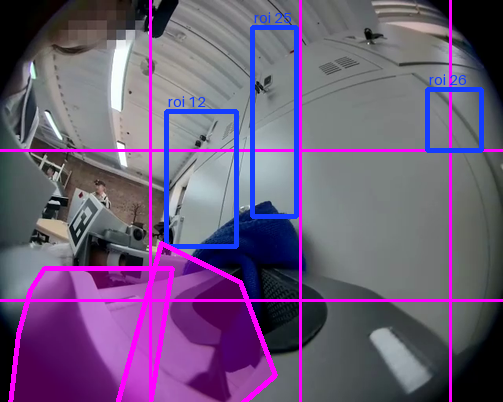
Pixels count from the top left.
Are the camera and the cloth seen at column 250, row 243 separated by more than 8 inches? no
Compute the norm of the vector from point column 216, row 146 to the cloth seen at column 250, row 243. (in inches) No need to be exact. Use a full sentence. A straight line from point column 216, row 146 to the cloth seen at column 250, row 243 would be 13 inches long.
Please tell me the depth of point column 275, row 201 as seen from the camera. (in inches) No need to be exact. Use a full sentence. By my estimate, point column 275, row 201 is 5 inches from the camera.
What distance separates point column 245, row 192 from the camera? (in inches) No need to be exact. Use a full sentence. The scene depth at point column 245, row 192 is 6 inches.
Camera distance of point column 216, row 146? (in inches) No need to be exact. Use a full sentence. Measured from the camera, point column 216, row 146 is 13 inches away.
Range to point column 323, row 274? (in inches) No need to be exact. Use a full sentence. From the viewpoint of this photo, point column 323, row 274 is 3 inches away.
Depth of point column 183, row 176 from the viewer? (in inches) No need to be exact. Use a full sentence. Along the camera's viewing axis, point column 183, row 176 is 119 inches out.
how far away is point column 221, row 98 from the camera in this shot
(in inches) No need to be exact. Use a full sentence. Measured from the camera, point column 221, row 98 is 51 inches away.
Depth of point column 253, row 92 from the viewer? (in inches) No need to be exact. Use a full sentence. In camera coordinates, point column 253, row 92 has a depth of 12 inches.
